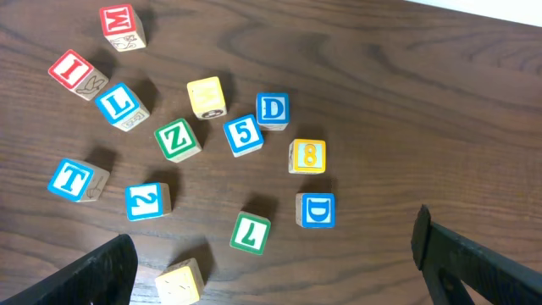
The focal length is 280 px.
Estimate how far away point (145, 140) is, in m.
0.277
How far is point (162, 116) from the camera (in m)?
0.282
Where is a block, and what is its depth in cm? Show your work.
Location: (72, 71)
Edges: (67, 88), (88, 62)
Size in pixels = √((88 - 67)² + (88 - 62)²) = 33 px
Real size ≈ 3.0 cm
Distance = focal length × real size / size in pixels = 280 × 3.0 / 33 = 25.5 cm
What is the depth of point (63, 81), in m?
0.247
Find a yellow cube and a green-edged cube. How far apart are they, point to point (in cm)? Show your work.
Yellow cube: pixel (207, 102), depth ≈ 25.8 cm
Green-edged cube: pixel (252, 225), depth ≈ 24.5 cm
Offset in the image plane ≈ 12.0 cm
Depth offset = 25.8 - 24.5 = 1.3 cm
Distance = √(offset in the image plane² + depth offset²) = √(12.0² + 1.3²) = 12.1 cm
